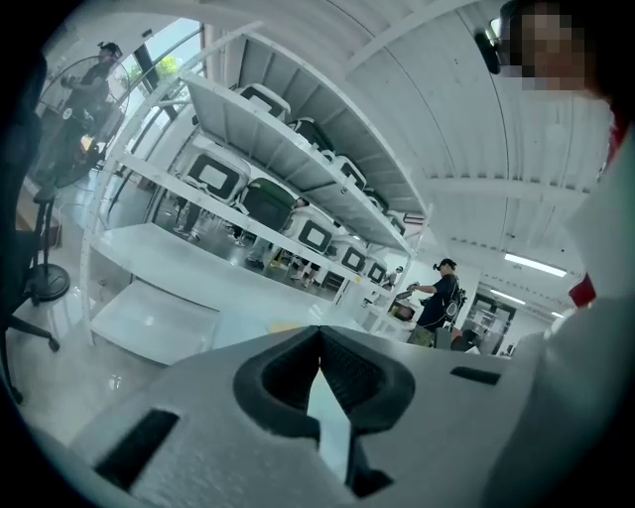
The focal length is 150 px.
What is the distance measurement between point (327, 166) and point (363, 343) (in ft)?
2.442

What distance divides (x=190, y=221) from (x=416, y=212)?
10.747 ft

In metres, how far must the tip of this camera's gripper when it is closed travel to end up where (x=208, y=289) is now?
0.733

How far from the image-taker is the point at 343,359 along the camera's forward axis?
79 millimetres

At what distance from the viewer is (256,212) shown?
0.751 metres

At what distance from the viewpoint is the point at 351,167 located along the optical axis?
0.890 meters

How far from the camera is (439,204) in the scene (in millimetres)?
2292

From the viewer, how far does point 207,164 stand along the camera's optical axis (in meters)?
0.558

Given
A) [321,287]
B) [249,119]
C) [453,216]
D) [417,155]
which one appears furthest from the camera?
[321,287]

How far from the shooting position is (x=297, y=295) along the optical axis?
126.6 centimetres

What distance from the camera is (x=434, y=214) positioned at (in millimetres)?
2468

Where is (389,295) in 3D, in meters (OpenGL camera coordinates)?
(0.660, -0.390, -1.233)

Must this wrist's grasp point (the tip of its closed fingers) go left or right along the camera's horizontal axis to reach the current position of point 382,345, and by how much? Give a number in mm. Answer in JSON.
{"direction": "right", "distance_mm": 31}

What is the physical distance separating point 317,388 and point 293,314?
514 millimetres

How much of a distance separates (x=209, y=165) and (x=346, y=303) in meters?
1.747

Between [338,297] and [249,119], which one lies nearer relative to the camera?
[249,119]

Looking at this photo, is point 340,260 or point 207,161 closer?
point 207,161

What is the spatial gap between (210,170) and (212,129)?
518mm

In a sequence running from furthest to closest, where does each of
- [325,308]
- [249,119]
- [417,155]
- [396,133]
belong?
[417,155], [396,133], [325,308], [249,119]

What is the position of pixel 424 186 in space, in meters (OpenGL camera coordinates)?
(1.780, 1.086, -2.024)

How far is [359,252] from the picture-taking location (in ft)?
3.724

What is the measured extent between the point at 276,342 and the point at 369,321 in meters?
2.071

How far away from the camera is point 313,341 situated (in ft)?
0.317

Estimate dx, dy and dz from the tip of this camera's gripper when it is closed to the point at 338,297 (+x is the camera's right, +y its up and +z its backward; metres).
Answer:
(0.270, -0.497, -1.643)

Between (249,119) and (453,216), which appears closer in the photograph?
(249,119)

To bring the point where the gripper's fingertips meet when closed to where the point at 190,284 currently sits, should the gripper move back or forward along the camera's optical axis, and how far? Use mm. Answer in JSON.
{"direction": "forward", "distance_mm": 439}

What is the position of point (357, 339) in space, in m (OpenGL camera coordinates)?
(0.026, -0.056, -0.085)
